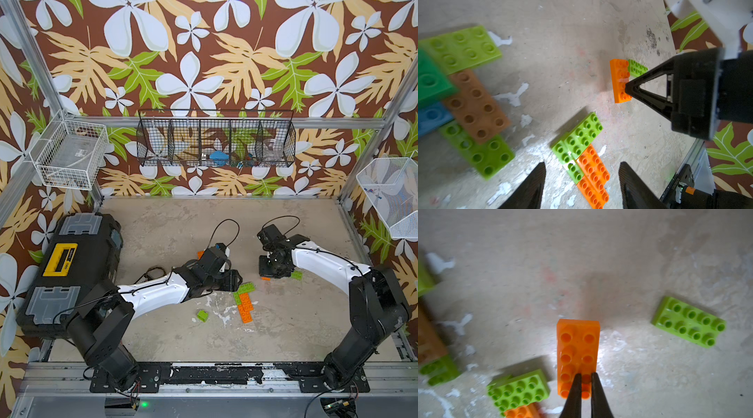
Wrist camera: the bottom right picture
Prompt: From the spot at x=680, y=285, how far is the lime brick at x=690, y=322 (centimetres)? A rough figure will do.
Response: approximately 4 cm

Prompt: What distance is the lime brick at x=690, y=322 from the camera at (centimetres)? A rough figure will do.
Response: approximately 12 cm

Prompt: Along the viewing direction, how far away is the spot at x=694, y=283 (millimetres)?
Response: approximately 121 mm

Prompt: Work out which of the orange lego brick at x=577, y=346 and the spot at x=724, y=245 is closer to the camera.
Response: the orange lego brick at x=577, y=346

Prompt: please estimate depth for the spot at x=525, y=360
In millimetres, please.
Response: approximately 150 mm

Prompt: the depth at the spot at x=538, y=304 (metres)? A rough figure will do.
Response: approximately 0.13 m

